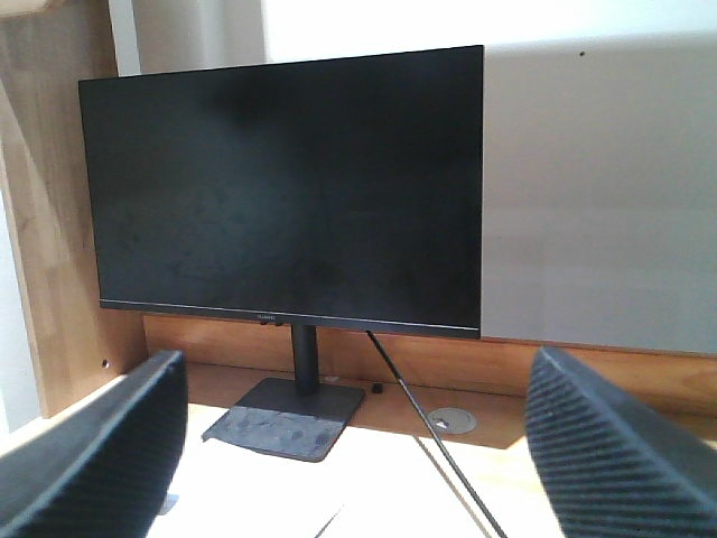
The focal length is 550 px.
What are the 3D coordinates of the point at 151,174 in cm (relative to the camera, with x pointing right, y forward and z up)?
(-27.1, 72.7, 9.5)

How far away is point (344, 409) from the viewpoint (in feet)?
2.54

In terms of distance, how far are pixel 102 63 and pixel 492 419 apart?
2.588 ft

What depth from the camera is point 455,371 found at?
827 millimetres

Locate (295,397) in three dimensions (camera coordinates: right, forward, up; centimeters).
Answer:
(-9.4, 81.5, -22.2)

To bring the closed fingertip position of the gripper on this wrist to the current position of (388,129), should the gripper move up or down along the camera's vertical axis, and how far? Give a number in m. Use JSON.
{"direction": "up", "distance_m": 0.162}

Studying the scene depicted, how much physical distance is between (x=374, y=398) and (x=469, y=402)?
0.14m

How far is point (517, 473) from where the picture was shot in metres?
0.64

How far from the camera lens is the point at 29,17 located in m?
0.74

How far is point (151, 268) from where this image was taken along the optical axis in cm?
75.3

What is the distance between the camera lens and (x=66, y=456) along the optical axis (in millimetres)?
75

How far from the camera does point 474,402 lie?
79.3 cm

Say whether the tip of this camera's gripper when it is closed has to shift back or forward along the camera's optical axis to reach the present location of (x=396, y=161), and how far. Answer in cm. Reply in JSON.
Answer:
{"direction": "forward", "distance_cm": 50.0}

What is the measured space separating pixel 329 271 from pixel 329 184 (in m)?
0.10

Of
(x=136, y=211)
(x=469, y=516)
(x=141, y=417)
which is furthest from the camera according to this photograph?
(x=136, y=211)

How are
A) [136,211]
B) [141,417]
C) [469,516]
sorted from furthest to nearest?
[136,211]
[469,516]
[141,417]

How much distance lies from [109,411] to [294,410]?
719mm

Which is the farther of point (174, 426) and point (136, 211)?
point (136, 211)

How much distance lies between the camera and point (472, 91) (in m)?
0.58

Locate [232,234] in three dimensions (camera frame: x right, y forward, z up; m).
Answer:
(-0.161, 0.702, 0.016)

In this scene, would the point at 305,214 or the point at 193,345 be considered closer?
the point at 305,214

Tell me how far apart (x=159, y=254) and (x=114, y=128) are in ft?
0.58

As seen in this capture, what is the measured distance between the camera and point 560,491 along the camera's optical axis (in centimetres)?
10.4

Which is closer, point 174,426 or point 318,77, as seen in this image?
point 174,426

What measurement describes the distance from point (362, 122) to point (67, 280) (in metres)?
0.51

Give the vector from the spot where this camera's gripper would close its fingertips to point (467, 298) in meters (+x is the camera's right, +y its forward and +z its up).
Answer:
(0.122, 0.498, -0.028)

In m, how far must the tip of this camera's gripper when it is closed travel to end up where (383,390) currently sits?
0.74
